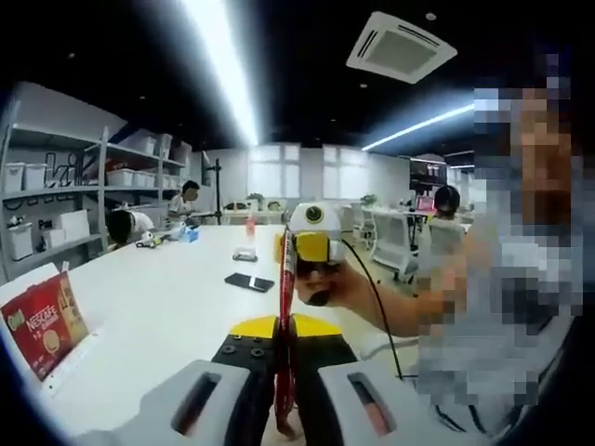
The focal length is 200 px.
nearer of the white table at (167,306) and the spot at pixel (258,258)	The white table at (167,306)
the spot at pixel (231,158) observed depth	486.9 centimetres
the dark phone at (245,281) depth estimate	65.4 centimetres
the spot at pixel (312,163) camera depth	499.1 centimetres
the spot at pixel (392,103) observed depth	243.1 centimetres
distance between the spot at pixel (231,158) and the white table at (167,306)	500.0 centimetres
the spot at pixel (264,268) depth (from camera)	77.5 centimetres
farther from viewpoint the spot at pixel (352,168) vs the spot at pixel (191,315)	The spot at pixel (352,168)
